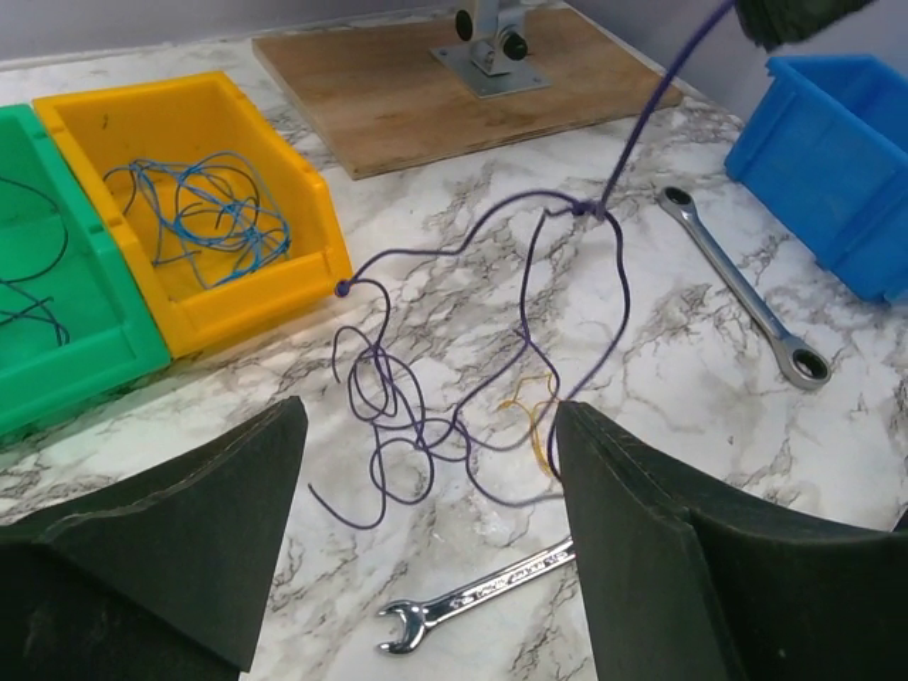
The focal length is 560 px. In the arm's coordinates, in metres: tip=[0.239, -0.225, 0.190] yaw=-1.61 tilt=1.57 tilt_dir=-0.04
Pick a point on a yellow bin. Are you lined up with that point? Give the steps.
Yellow bin: pixel (178, 119)
Going straight down, the gripper lands at: (384, 598)
Error right in the image ≈ -0.175 m
Error up in the image ≈ 0.287 m
Image right, in the arm's axes = (cos(yaw), sin(yaw)) = (cos(-1.61), sin(-1.61)) = (-0.039, -0.999)
Image up, in the arm's axes = (-sin(yaw), cos(yaw)) = (0.999, -0.039)
Move = error right · image right + error up · image up = -0.175 · (-0.039, -0.999) + 0.287 · (0.999, -0.039) = (0.294, 0.164) m
Target = tip + move = (0.239, -0.225) + (0.294, 0.164) = (0.533, -0.061) m
Length of the move = √(0.294² + 0.164²) = 0.337 m
Lined up (within 0.02 m)? 0.337 ≥ 0.02, so no
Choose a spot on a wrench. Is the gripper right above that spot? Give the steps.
Wrench: pixel (802, 365)
Going straight down, the gripper lands at: (384, 598)
Error right in the image ≈ 0.314 m
Error up in the image ≈ 0.188 m
Image right, in the arm's axes = (cos(yaw), sin(yaw)) = (cos(-1.61), sin(-1.61)) = (-0.039, -0.999)
Image up, in the arm's axes = (-sin(yaw), cos(yaw)) = (0.999, -0.039)
Move = error right · image right + error up · image up = 0.314 · (-0.039, -0.999) + 0.188 · (0.999, -0.039) = (0.176, -0.321) m
Target = tip + move = (0.239, -0.225) + (0.176, -0.321) = (0.415, -0.546) m
Length of the move = √(0.176² + (-0.321)²) = 0.366 m
Lined up (within 0.02 m)? 0.366 ≥ 0.02, so no
